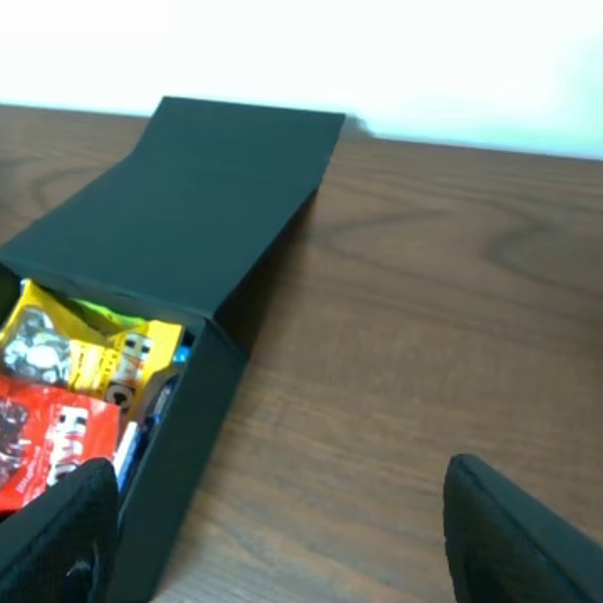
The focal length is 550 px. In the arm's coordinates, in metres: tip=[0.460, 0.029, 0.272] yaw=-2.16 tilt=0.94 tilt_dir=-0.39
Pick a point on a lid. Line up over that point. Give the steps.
Lid: at (164, 231)
Going straight down, the gripper lands at: (392, 558)
Gap right in the picture ≈ -0.150 m
Gap up in the picture ≈ 0.229 m
Picture right, in the arm's axes = (cos(yaw), sin(yaw)) = (cos(-2.16), sin(-2.16)) = (-0.556, -0.831)
Picture up, in the arm's axes = (-sin(yaw), cos(yaw)) = (0.831, -0.556)
Move = gap right · picture right + gap up · picture up = -0.150 · (-0.556, -0.831) + 0.229 · (0.831, -0.556) = (0.274, -0.003) m
Target = tip + move = (0.460, 0.029) + (0.274, -0.003) = (0.734, 0.026) m
Distance to move = √(0.274² + (-0.003)²) = 0.274 m
Lined up before moving (within 0.02 m)? 0.274 ≥ 0.02, so no
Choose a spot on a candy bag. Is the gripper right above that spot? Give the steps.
Candy bag: at (19, 429)
Going straight down, the gripper lands at: (392, 558)
Gap right in the picture ≈ -0.230 m
Gap up in the picture ≈ 0.075 m
Picture right, in the arm's axes = (cos(yaw), sin(yaw)) = (cos(-2.16), sin(-2.16)) = (-0.556, -0.831)
Picture up, in the arm's axes = (-sin(yaw), cos(yaw)) = (0.831, -0.556)
Move = gap right · picture right + gap up · picture up = -0.230 · (-0.556, -0.831) + 0.075 · (0.831, -0.556) = (0.190, 0.149) m
Target = tip + move = (0.460, 0.029) + (0.190, 0.149) = (0.650, 0.178) m
Distance to move = √(0.190² + 0.149²) = 0.241 m
Lined up (within 0.02 m)? 0.241 ≥ 0.02, so no
